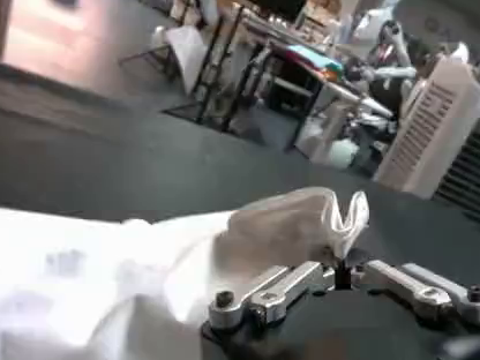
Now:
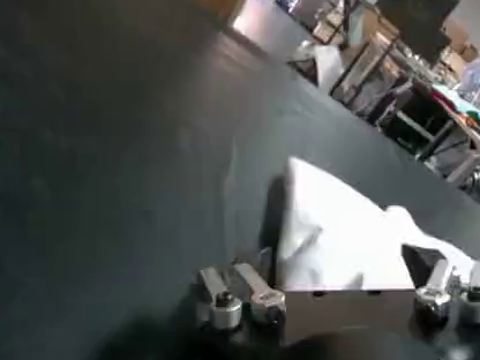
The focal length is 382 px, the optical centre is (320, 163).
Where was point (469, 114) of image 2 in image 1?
[328, 68]
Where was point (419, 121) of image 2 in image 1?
[299, 82]
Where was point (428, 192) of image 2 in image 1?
[233, 171]
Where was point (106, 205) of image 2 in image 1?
out of view
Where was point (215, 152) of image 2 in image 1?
out of view
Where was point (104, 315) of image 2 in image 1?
out of view
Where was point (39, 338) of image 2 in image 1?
out of view
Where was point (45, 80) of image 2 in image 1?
out of view
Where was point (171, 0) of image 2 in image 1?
out of view
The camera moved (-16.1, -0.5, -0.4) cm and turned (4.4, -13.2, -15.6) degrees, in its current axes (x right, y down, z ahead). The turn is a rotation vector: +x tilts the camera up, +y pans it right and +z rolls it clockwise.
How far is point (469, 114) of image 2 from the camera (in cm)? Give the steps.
In image 1: (328, 68)
Lens distortion: small
With the camera's turn undone = (328, 68) rotated by (-4.4, 13.2, 15.6) degrees = (438, 113)
Disparity in x = 438 - 469 = -31 px
Pixels from centre = 438 - 320 = 118 px
Depth = (focal length * move right - pixels from centre * move ahead) / disparity = (382 * (-16.1) - 118 * (-0.4)) / (-31) = (-6150.2 - (-47.2)) / (-31) = -6103 / (-31) = 196.9 cm
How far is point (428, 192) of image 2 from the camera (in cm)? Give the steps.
In image 1: (233, 171)
Lens distortion: small
With the camera's turn undone = (233, 171) rotated by (-4.4, 13.2, 15.6) degrees = (318, 188)
Disparity in x = 318 - 428 = -110 px
Pixels from centre = 318 - 320 = -2 px
Depth = (focal length * move right - pixels from centre * move ahead) / disparity = (382 * (-16.1) - (-2) * (-0.4)) / (-110) = (-6150.2 - 0.8) / (-110) = -6151 / (-110) = 55.9 cm
